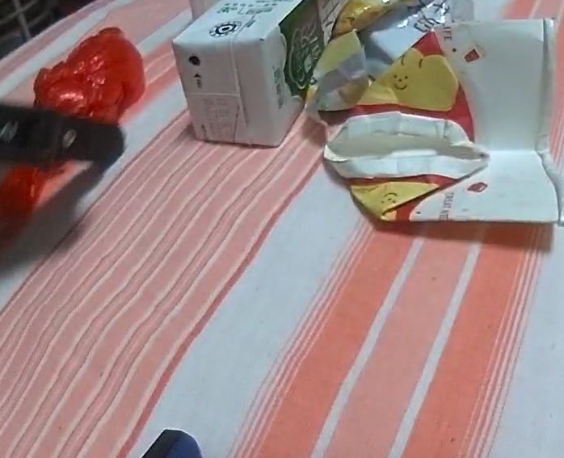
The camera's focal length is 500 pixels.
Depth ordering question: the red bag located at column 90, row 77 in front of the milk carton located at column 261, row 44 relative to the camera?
No
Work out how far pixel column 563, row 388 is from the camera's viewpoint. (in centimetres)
Estimated at 10.1 centimetres.
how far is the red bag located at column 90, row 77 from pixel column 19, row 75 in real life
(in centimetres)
That's roughly 16.8 centimetres.
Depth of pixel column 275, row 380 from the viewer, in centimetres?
Looks like 12.2 centimetres.
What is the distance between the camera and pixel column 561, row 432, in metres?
0.093 metres, roughly.
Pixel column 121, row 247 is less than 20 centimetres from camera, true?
Yes
